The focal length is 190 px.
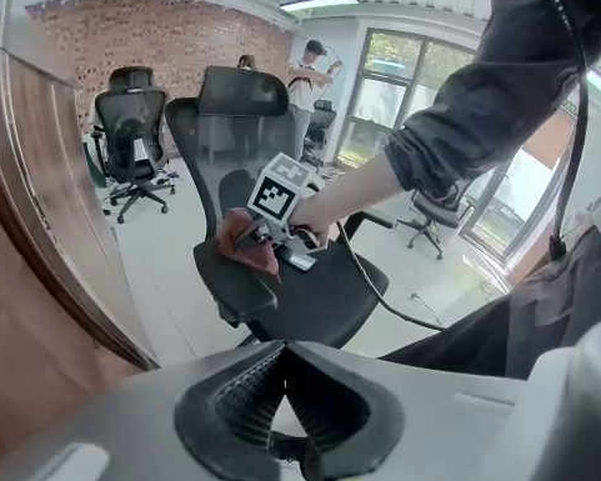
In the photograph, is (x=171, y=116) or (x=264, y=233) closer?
(x=264, y=233)

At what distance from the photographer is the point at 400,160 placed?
0.219m

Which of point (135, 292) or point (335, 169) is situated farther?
point (335, 169)

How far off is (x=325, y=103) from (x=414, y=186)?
349.2cm

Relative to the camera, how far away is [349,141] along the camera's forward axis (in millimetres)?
3372

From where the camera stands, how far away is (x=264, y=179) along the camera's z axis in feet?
0.841

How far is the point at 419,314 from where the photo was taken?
118.5 centimetres

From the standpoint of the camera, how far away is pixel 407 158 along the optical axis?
0.211 meters

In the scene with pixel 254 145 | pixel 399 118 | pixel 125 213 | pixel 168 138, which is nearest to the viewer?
pixel 254 145

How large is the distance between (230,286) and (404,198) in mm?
2613

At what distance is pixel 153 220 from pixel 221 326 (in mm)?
1128

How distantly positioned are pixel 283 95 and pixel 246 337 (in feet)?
3.390

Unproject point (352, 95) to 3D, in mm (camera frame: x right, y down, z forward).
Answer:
(969, -2593, 2908)

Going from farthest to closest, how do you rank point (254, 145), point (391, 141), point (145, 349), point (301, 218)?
point (254, 145), point (145, 349), point (301, 218), point (391, 141)

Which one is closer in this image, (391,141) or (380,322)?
(391,141)

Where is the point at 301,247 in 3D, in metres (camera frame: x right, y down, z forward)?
(0.002, 0.013, 0.342)

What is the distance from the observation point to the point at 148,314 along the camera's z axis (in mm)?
740

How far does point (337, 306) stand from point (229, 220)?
15.48 inches

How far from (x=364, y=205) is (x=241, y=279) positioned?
0.779 ft

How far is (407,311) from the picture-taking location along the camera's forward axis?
1.183 m

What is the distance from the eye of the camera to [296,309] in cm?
50.5

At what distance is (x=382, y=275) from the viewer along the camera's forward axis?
663mm

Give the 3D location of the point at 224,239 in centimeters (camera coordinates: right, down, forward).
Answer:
(-15.6, -0.4, 36.9)
